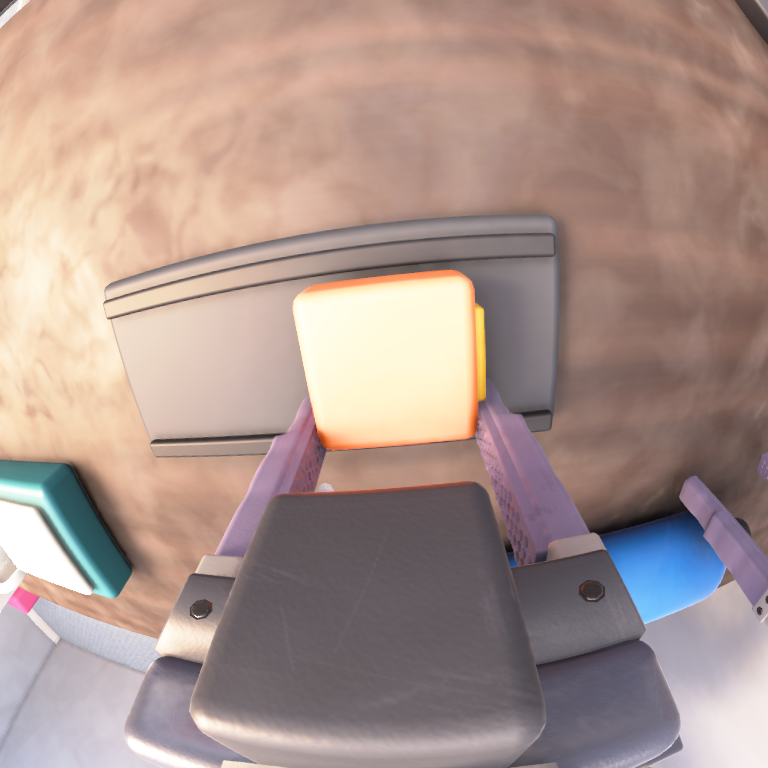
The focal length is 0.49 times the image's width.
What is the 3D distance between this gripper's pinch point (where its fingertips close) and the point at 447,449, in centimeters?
4.4

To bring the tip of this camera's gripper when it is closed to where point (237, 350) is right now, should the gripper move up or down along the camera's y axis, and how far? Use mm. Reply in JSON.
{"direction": "up", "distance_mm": 23}

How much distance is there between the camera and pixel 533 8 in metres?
0.102

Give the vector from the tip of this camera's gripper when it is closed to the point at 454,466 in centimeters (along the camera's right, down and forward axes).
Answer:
(3.1, 3.6, 2.7)

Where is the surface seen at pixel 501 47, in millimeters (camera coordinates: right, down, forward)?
(52, -149, 113)

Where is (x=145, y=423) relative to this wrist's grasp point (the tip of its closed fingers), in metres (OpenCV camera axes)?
(-0.138, 0.014, 0.010)

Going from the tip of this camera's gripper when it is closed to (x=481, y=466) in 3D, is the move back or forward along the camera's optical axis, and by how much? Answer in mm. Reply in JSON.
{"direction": "forward", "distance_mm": 27}

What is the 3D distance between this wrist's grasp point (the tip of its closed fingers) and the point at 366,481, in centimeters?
5.8

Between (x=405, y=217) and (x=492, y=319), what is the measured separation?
5.7 centimetres

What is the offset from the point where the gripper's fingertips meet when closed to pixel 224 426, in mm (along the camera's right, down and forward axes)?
(-87, 13, 8)

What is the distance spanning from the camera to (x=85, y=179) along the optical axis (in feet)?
0.448

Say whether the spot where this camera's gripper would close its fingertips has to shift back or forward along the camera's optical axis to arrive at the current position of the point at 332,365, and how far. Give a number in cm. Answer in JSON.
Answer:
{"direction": "back", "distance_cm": 4.4}

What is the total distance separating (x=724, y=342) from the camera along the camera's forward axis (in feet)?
0.528

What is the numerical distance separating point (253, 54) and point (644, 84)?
0.188 meters

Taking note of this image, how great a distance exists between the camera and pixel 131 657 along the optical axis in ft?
6.395

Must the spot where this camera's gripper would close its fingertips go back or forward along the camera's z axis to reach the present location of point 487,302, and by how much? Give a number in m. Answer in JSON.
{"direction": "back", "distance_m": 0.019}

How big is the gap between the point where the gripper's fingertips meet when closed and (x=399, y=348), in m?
0.051

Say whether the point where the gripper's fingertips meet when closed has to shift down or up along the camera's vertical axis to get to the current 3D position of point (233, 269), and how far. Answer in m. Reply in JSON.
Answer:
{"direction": "up", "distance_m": 0.055}

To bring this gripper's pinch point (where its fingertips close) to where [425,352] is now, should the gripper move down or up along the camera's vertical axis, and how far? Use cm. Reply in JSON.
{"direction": "up", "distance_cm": 1.8}

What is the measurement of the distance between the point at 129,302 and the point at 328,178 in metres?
0.108
